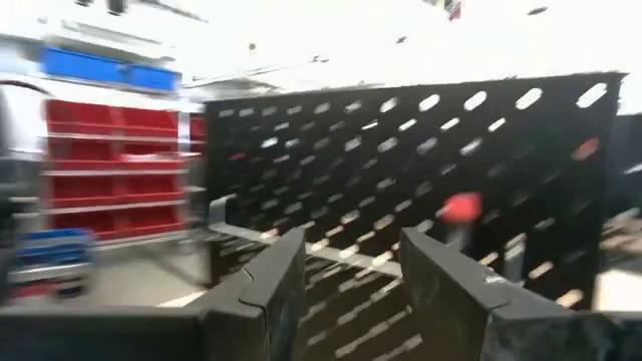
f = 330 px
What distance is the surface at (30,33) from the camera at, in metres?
2.675 m.
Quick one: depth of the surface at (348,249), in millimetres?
234 mm.
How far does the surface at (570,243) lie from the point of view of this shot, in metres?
0.162 m.
